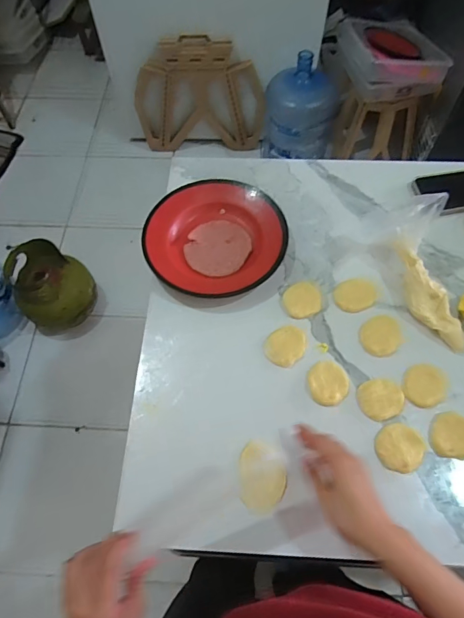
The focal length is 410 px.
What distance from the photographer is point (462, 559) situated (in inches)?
17.68

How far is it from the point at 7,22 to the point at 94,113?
672 millimetres

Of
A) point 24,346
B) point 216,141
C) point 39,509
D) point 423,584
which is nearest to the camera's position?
point 423,584

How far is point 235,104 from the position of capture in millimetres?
1699

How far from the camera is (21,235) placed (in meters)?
1.70

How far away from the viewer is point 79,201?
5.852ft

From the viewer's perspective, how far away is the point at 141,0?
148.7cm

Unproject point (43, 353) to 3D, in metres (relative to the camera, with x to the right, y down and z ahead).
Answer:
(-0.698, 0.164, 1.510)

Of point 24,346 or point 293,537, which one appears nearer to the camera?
point 293,537

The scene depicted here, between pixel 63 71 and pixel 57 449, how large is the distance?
1.96 meters

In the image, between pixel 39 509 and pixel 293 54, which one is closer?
pixel 39 509

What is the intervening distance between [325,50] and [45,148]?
1.34 meters

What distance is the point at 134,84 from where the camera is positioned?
169.4 centimetres

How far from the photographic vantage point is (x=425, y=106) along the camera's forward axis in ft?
5.06

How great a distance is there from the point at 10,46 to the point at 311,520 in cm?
263.4

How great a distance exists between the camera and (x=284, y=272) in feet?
2.00

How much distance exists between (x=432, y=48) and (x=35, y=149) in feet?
5.58

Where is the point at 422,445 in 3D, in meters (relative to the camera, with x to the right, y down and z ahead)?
(0.229, 0.164, 0.493)

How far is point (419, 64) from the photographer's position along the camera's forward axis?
4.523ft

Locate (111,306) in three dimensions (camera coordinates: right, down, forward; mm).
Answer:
(-451, -9, 1524)

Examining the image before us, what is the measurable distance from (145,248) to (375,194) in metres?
0.39

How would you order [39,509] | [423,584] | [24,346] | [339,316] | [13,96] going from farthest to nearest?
1. [13,96]
2. [24,346]
3. [39,509]
4. [339,316]
5. [423,584]
